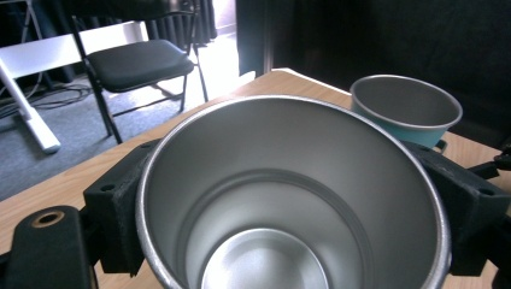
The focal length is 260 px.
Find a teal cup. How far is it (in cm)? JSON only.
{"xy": [413, 110], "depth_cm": 24.1}
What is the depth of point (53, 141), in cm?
130.6
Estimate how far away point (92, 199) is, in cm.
6.5
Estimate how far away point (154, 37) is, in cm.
195.2
